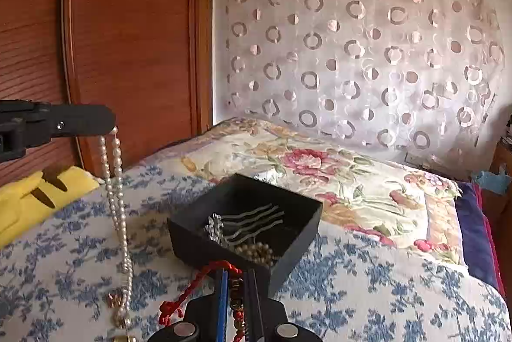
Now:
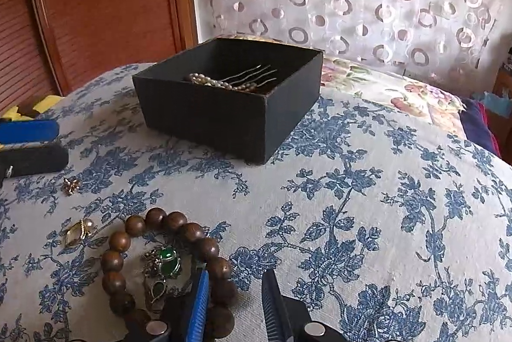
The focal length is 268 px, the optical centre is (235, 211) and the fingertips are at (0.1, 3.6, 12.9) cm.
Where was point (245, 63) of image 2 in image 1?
[257, 200]
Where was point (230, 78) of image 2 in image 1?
[244, 215]
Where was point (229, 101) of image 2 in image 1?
[242, 264]
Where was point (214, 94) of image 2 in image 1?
[230, 254]
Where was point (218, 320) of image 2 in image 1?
out of view
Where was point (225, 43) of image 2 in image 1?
[241, 182]
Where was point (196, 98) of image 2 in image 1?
[214, 251]
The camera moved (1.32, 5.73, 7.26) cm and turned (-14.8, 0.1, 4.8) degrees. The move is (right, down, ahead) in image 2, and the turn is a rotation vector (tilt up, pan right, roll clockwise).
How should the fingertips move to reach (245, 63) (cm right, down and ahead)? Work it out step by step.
In image 1: (257, 200)
Lens distortion: too large to triangulate
Depth ≈ 25.9 cm
Right of the camera ≈ 1.1 cm
Down from the camera ≈ -16.1 cm
Offset = (right, down, depth) - fingertips = (1.1, -16.1, 25.9) - (0.1, 3.6, 12.9) = (1.0, -19.7, 13.0) cm
Between the fingers? no
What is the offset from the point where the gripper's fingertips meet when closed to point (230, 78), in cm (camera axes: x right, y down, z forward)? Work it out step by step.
In image 1: (244, 215)
Lens distortion: too large to triangulate
Depth ≈ 26.0 cm
Right of the camera ≈ -0.5 cm
Down from the camera ≈ -14.1 cm
Offset = (right, down, depth) - fingertips = (-0.5, -14.1, 26.0) - (0.1, 3.6, 12.9) = (-0.6, -17.7, 13.1) cm
Between the fingers? no
